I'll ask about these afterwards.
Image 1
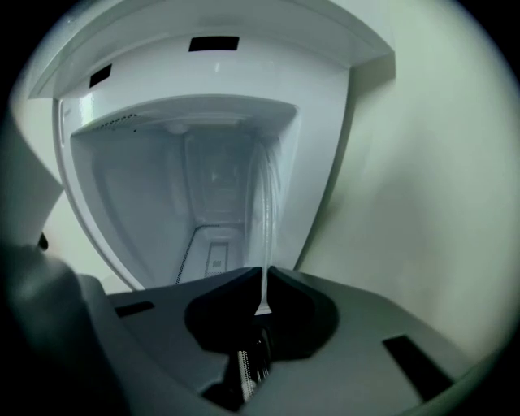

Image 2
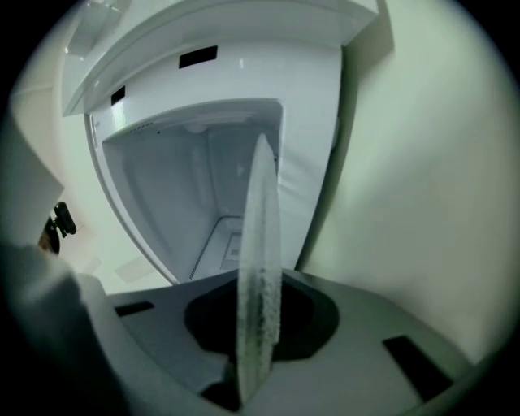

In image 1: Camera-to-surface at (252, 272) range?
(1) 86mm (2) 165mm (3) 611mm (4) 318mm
(1)
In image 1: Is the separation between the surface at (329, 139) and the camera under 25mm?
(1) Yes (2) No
(2)
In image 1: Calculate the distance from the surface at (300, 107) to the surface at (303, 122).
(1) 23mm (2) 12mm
(2)
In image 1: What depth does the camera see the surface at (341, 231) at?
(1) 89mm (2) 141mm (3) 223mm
(1)
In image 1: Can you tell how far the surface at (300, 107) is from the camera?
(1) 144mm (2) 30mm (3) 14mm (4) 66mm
(4)
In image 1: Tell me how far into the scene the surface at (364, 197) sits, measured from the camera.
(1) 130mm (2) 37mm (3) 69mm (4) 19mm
(3)
